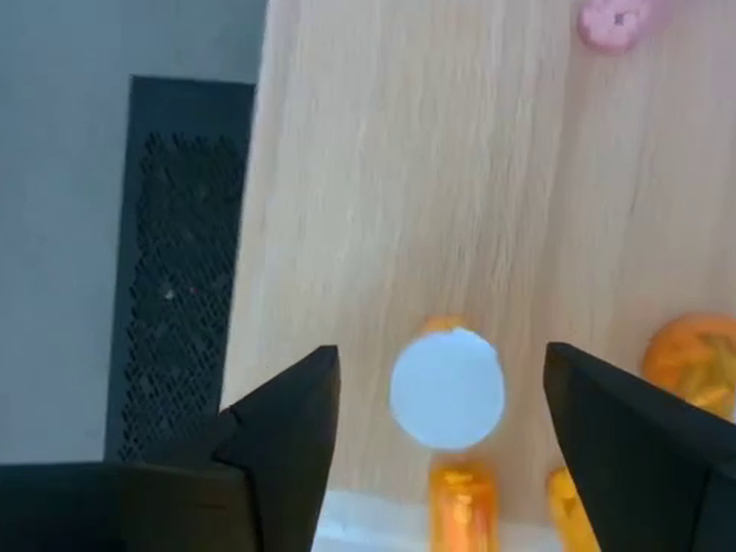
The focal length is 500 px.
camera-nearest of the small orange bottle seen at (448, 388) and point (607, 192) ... The small orange bottle seen at (448, 388).
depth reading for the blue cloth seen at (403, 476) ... Not visible.
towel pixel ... Not in frame.
